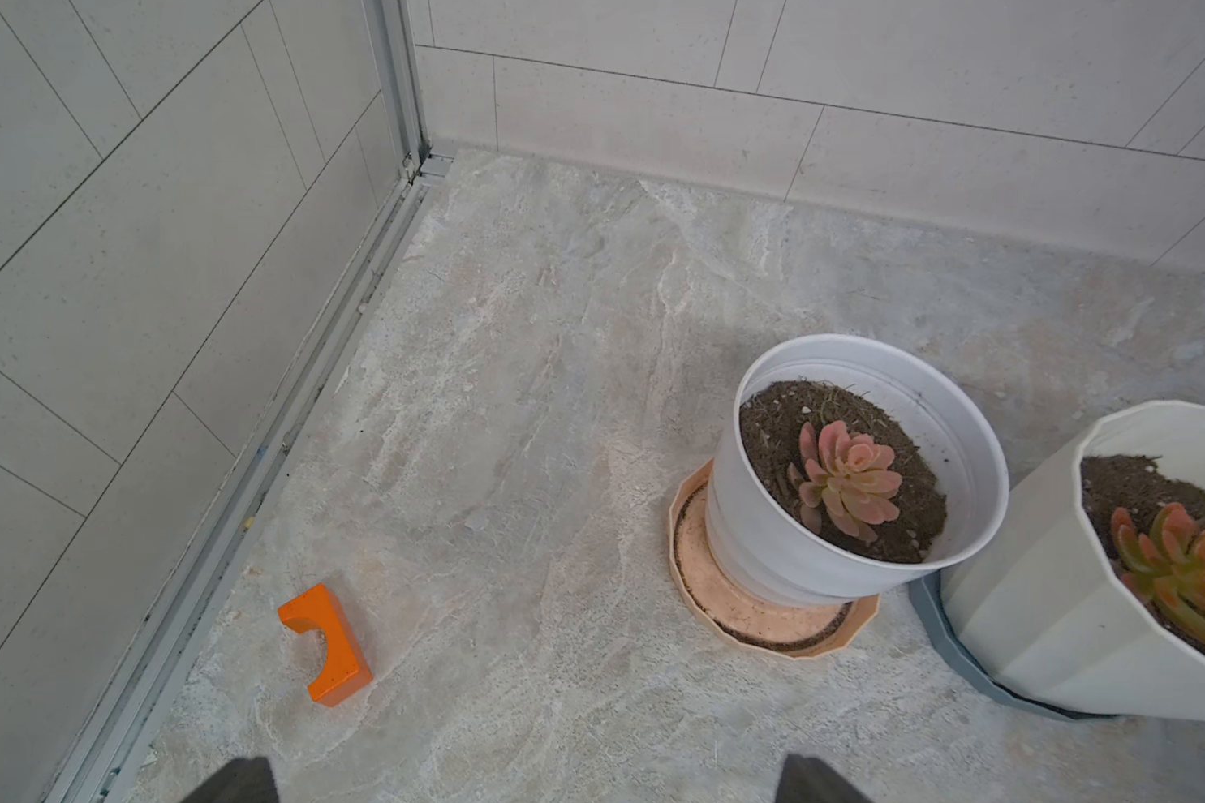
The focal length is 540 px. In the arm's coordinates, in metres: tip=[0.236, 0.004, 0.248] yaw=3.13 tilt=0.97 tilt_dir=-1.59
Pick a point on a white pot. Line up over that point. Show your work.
White pot: pixel (1044, 613)
Where the gripper would land: (527, 784)
Offset right in the image ≈ 0.254 m
Offset up in the image ≈ 0.066 m
Image right, in the arm's axes = (cos(yaw), sin(yaw)) = (cos(3.13), sin(3.13)) = (-1.000, 0.012)
Image up, in the arm's axes = (-sin(yaw), cos(yaw)) = (-0.012, -1.000)
Move = offset right × image right + offset up × image up = 0.254 × (-1.000, 0.012) + 0.066 × (-0.012, -1.000) = (-0.255, -0.063) m
Target = tip + move = (0.236, 0.004) + (-0.255, -0.063) = (-0.019, -0.059) m
Length of the move = √((-0.255)² + (-0.063)²) = 0.263 m
Lined up before the move (within 0.02 m)? 0.263 ≥ 0.02, so no
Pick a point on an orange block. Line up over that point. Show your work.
Orange block: pixel (308, 613)
Where the gripper would land: (527, 784)
Offset right in the image ≈ -0.129 m
Offset up in the image ≈ 0.084 m
Image right, in the arm's axes = (cos(yaw), sin(yaw)) = (cos(3.13), sin(3.13)) = (-1.000, 0.012)
Image up, in the arm's axes = (-sin(yaw), cos(yaw)) = (-0.012, -1.000)
Move = offset right × image right + offset up × image up = -0.129 × (-1.000, 0.012) + 0.084 × (-0.012, -1.000) = (0.128, -0.086) m
Target = tip + move = (0.236, 0.004) + (0.128, -0.086) = (0.364, -0.082) m
Length of the move = √(0.128² + (-0.086)²) = 0.154 m
Lined up before the move (within 0.02 m)? 0.154 ≥ 0.02, so no
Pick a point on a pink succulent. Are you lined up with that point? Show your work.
Pink succulent: pixel (849, 481)
Where the gripper would land: (527, 784)
Offset right in the image ≈ 0.169 m
Offset up in the image ≈ 0.128 m
Image right, in the arm's axes = (cos(yaw), sin(yaw)) = (cos(3.13), sin(3.13)) = (-1.000, 0.012)
Image up, in the arm's axes = (-sin(yaw), cos(yaw)) = (-0.012, -1.000)
Move = offset right × image right + offset up × image up = 0.169 × (-1.000, 0.012) + 0.128 × (-0.012, -1.000) = (-0.171, -0.126) m
Target = tip + move = (0.236, 0.004) + (-0.171, -0.126) = (0.065, -0.122) m
Length of the move = √((-0.171)² + (-0.126)²) = 0.212 m
Lined up (within 0.02 m)? 0.212 ≥ 0.02, so no
